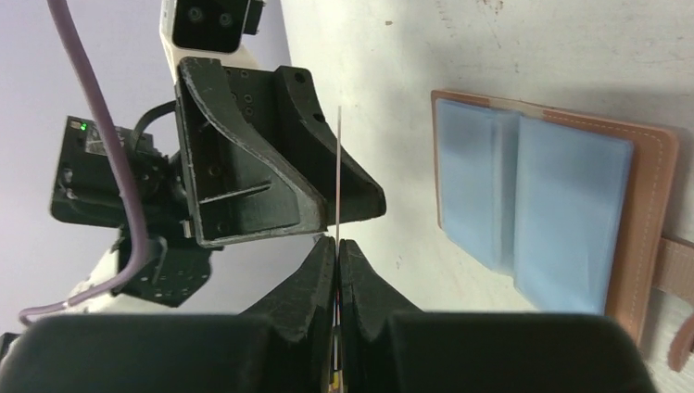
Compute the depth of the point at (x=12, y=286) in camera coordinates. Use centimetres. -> 68.0 cm.
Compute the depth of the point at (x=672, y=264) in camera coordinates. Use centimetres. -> 14.8 cm.
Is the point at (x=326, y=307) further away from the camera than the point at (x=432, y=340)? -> Yes.
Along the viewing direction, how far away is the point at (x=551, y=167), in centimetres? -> 18.0 cm.
